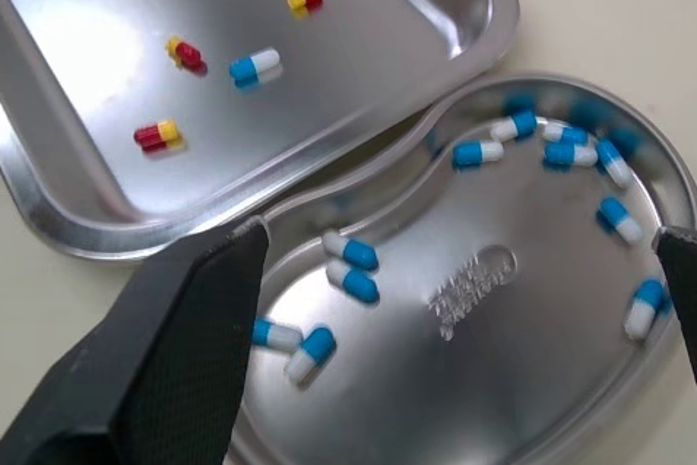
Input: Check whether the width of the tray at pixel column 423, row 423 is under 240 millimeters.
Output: Yes
